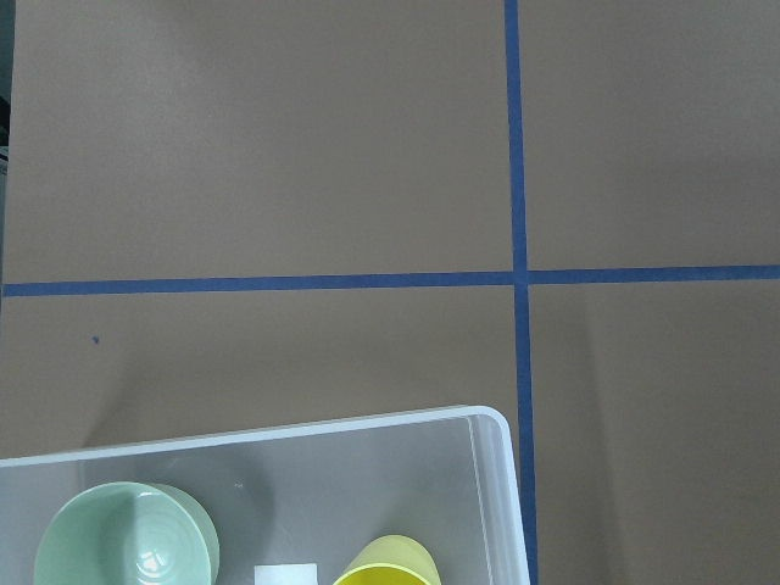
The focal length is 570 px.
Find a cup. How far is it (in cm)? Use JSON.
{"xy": [123, 533], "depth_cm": 40.6}
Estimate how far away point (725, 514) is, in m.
0.377
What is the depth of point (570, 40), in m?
0.417
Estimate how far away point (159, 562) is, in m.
0.404
